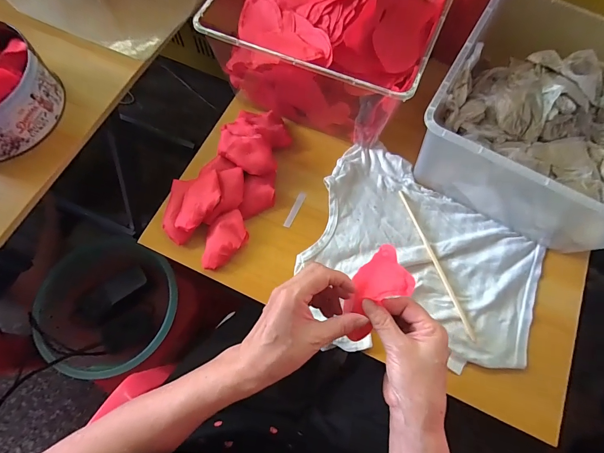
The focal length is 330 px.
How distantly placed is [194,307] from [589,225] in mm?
669

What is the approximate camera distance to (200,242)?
47.9cm

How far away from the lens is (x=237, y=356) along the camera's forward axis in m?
0.320

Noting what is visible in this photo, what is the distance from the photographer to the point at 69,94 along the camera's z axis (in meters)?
0.516

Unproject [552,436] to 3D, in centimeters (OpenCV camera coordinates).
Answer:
(30.5, 25.7, 40.2)

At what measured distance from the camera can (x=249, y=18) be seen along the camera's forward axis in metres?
0.504

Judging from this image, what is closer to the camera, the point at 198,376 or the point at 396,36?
the point at 198,376

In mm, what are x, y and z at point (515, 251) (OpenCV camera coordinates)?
(306, 35, 474)

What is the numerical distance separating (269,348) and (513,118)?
0.448 meters

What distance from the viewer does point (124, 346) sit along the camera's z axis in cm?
58.9

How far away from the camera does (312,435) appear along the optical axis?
1.392 feet

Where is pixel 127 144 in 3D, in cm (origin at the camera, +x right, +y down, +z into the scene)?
(-55.4, -26.1, 105.9)

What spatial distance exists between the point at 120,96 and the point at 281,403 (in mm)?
522

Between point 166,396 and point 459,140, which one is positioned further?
point 459,140

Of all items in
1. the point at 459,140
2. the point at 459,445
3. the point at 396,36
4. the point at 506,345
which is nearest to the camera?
the point at 459,140

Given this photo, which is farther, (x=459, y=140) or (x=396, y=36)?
(x=396, y=36)

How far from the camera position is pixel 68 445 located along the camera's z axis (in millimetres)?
299

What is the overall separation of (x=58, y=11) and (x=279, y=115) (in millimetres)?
424

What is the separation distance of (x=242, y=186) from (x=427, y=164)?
267 mm

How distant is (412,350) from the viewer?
30.2 cm

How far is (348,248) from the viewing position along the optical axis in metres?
0.468

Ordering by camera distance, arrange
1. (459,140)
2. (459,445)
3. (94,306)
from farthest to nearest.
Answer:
1. (459,445)
2. (94,306)
3. (459,140)

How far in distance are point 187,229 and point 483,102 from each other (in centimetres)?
46.8
